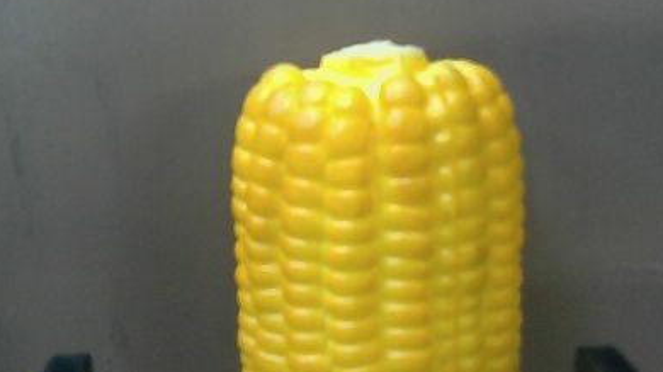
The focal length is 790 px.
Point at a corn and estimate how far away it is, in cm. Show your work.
Location: (376, 160)
Edge pixels: (237, 267), (519, 267)
Size in the image = 519 − 237 = 282 px
True size ≈ 4.8 cm
Depth = focal length × true size / size in the image = 790 × 4.8 / 282 = 13.4 cm
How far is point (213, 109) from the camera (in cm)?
16.8
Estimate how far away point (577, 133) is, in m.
0.164
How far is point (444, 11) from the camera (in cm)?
16.2
